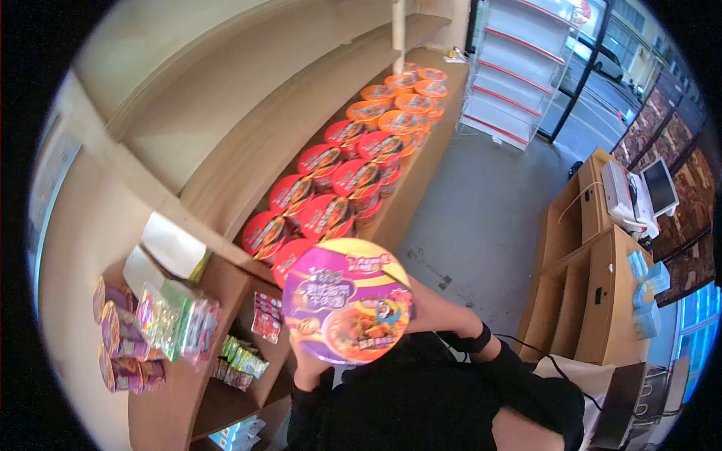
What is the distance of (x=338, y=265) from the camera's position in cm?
24.5

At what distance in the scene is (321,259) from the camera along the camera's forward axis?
0.808ft

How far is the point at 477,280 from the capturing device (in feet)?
4.61

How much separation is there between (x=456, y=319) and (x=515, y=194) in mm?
1751

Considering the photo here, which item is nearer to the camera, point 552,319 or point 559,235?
point 552,319

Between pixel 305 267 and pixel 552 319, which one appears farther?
pixel 552 319

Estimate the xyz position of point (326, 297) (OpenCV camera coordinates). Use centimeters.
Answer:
(-5.3, 6.4, 23.2)

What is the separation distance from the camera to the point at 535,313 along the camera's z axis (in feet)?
3.52

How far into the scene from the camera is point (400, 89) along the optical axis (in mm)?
786

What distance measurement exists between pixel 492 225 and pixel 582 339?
114.4 cm

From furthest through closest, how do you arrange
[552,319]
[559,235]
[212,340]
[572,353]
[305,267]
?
1. [559,235]
2. [552,319]
3. [572,353]
4. [212,340]
5. [305,267]

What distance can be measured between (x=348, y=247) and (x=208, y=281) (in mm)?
435

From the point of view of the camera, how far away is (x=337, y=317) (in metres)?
0.23

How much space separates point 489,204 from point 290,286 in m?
1.75

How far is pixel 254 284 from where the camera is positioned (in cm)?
48.1

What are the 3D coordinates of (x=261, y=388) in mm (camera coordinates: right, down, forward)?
(-489, 646, 727)

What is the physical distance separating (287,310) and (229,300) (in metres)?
0.34

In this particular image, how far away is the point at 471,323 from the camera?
327 millimetres

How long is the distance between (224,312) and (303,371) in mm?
266

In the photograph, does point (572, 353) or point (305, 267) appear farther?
point (572, 353)

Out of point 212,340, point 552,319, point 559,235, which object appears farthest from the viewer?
point 559,235

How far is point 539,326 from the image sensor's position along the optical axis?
3.201ft

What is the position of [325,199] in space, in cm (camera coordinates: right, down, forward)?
(-13.6, -9.3, 58.8)
